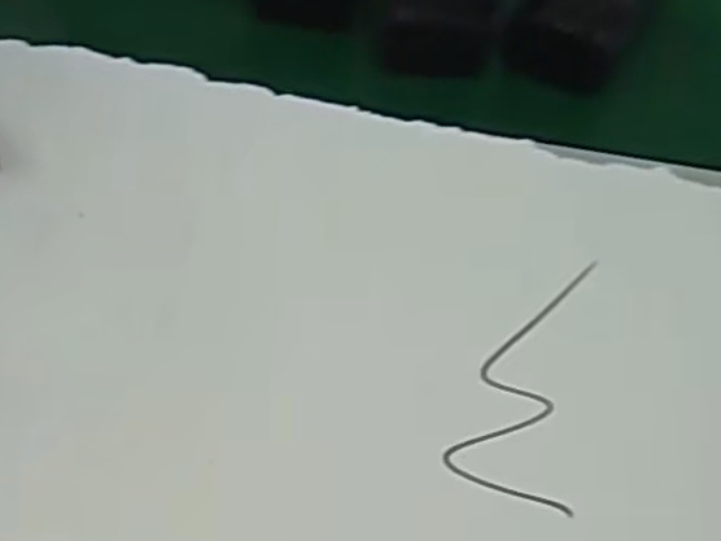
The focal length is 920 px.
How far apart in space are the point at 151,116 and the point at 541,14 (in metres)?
0.166

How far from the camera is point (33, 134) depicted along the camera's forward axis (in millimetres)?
334

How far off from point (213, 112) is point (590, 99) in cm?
15.5

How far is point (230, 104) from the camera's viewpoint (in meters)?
0.341

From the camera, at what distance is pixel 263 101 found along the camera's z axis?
0.342m

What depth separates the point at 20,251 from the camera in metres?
0.312

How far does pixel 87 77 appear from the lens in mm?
349

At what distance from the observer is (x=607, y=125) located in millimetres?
394

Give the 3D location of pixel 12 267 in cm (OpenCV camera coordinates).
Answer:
(-12.1, -0.1, 30.9)

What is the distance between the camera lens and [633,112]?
39.2 cm

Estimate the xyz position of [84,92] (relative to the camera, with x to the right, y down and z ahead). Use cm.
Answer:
(-10.5, -6.6, 34.5)

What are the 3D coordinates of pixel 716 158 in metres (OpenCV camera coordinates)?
(0.135, -0.041, 0.382)

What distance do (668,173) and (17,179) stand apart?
8.98 inches

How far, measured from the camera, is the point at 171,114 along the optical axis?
34.1 cm

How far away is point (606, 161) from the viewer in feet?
1.110
